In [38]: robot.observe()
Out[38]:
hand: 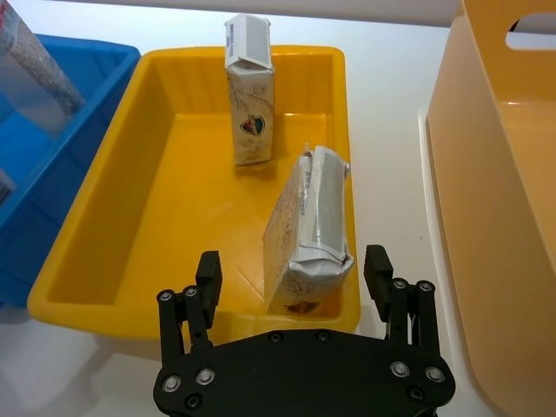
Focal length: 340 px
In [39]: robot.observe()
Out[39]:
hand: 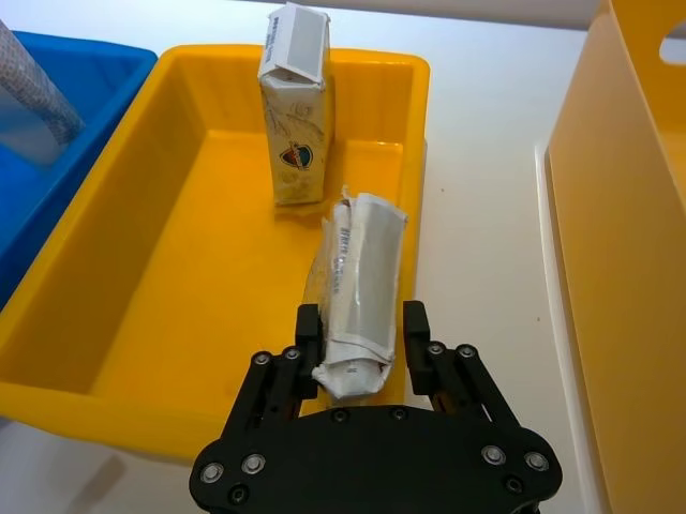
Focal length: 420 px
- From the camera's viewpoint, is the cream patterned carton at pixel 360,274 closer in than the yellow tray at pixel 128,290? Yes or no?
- Yes
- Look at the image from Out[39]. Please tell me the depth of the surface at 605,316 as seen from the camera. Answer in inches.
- Roughly 7.8 inches
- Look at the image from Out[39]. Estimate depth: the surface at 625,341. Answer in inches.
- Roughly 7.0 inches
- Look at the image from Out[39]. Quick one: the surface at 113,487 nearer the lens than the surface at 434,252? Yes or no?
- Yes
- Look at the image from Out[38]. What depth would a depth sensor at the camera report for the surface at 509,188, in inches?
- Roughly 6.8 inches
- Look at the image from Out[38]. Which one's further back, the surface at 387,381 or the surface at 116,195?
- The surface at 116,195
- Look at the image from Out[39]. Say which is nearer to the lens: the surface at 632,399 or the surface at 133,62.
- The surface at 632,399
